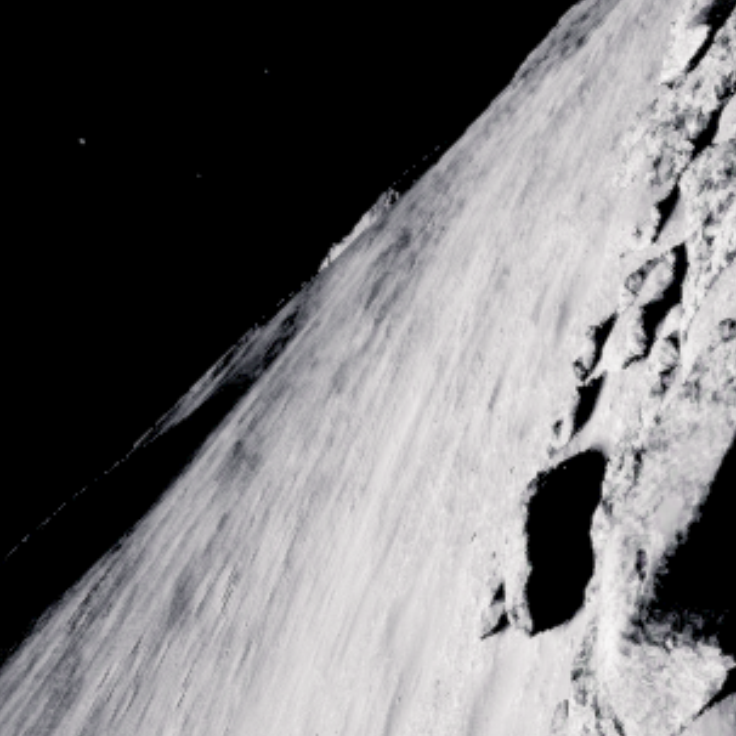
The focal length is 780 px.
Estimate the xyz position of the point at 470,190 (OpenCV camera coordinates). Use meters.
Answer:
(5.44, -9.46, 39.48)

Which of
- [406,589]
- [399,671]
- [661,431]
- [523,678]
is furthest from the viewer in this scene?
[406,589]

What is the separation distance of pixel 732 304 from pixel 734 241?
0.43 m

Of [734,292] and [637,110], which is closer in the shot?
[734,292]

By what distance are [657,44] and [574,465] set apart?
29.1 ft

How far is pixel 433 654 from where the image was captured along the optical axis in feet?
25.2

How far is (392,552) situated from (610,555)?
8876mm

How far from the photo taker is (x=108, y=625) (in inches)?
1950

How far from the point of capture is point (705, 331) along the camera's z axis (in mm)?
3677

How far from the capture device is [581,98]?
19937 mm

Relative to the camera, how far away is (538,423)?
7707 millimetres

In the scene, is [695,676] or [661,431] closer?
[695,676]

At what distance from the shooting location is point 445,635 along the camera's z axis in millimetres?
7567

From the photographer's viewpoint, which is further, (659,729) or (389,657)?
(389,657)

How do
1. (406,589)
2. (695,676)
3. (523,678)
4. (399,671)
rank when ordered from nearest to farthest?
(695,676) < (523,678) < (399,671) < (406,589)

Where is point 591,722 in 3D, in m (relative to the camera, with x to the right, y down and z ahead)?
(0.87, 1.31, 3.19)

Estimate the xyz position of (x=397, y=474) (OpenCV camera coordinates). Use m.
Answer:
(0.62, 1.87, 15.29)

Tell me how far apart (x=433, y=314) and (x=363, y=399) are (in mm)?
4810

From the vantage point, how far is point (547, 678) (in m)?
4.88

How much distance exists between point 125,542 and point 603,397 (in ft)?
246

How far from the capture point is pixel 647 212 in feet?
21.9

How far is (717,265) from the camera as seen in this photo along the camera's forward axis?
151 inches

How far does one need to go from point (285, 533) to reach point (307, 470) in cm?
377
